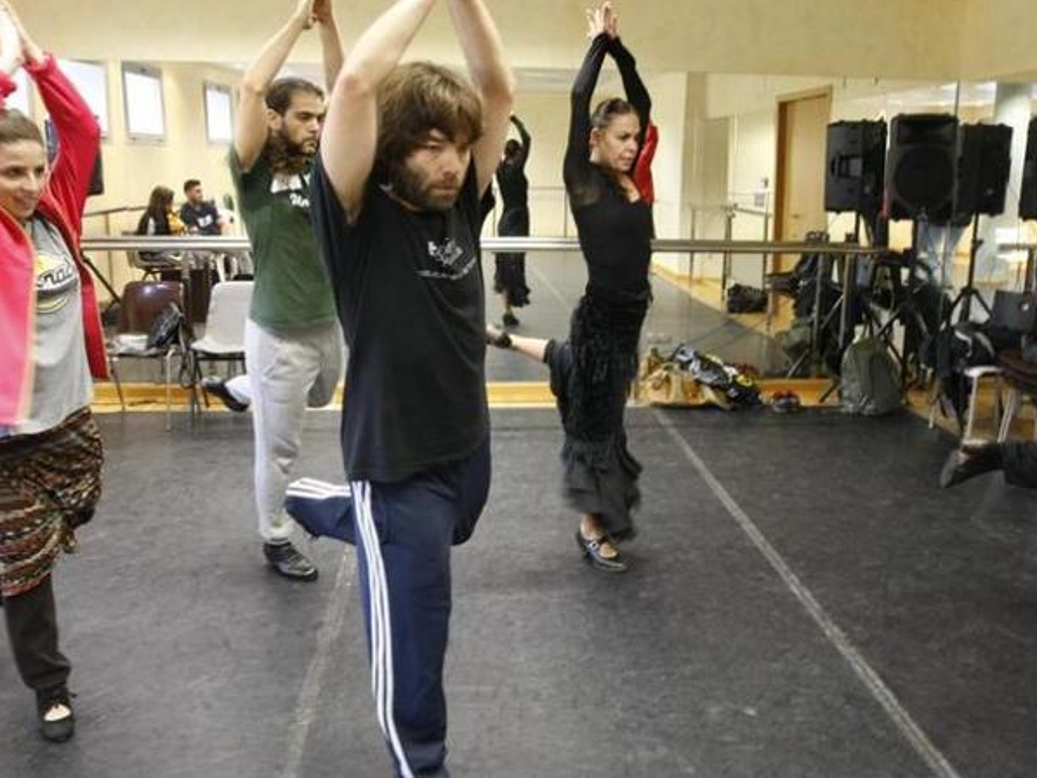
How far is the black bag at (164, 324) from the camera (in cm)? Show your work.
Edge pixels: (177, 303), (151, 351)
Actual size ≈ 28.9 cm
Size in pixels = √((177 − 151)² + (351 − 303)²) = 55 px
Focal length ≈ 920 px
Depth = focal length × actual size ÷ size in pixels = 920 × 28.9 ÷ 55 = 483.4 cm
